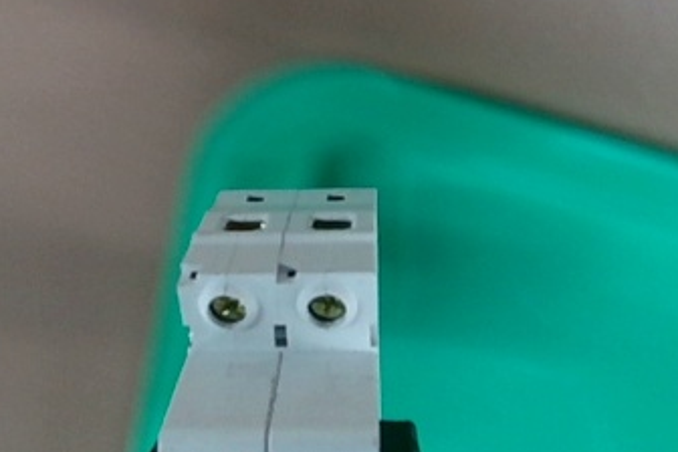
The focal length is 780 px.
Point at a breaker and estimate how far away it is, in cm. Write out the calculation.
Pixel: (267, 442)
Opposite edges: (164, 424), (378, 424)
Size in pixels = 378 - 164 = 214 px
Actual size ≈ 3.6 cm
Depth = focal length · actual size / size in pixels = 780 · 3.6 / 214 = 13.1 cm
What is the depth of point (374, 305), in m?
0.144
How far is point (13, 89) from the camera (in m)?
0.214
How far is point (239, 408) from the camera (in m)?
0.133
